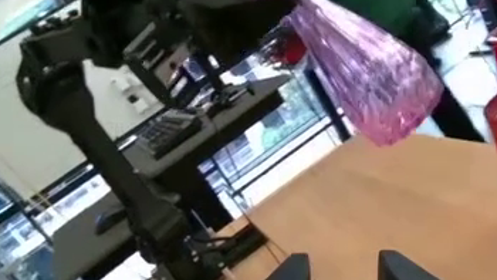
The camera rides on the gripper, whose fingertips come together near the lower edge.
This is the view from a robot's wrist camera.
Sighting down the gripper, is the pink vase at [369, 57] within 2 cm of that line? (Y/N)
N
